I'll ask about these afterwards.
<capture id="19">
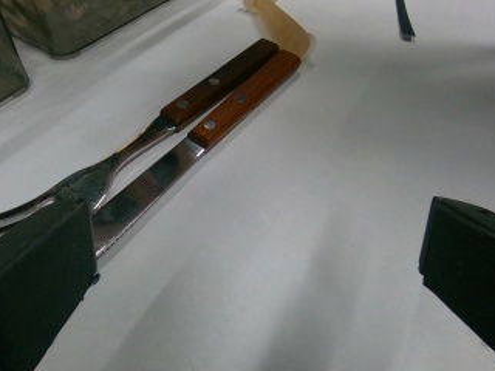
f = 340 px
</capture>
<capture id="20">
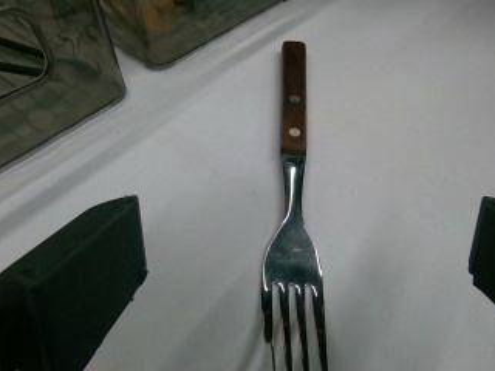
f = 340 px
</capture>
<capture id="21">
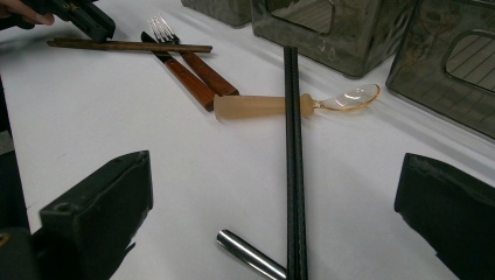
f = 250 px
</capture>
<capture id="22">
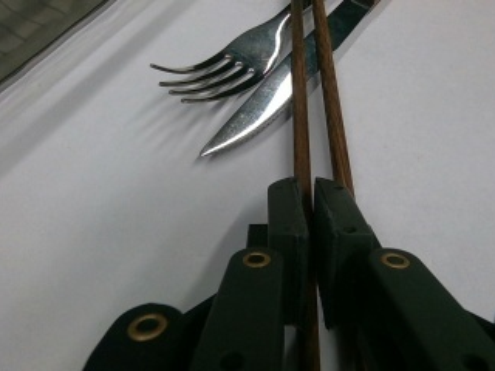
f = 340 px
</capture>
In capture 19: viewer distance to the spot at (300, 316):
12.4 centimetres.
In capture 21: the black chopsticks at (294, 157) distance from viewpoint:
16.6 centimetres.
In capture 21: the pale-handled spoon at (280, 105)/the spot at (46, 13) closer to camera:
The pale-handled spoon at (280, 105).
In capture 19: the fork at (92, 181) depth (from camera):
14.2 centimetres.
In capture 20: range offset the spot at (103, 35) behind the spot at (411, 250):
2.6 centimetres.
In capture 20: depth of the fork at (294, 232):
14.4 centimetres.
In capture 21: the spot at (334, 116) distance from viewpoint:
19.9 centimetres.
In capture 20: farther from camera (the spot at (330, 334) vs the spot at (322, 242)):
The spot at (322, 242).
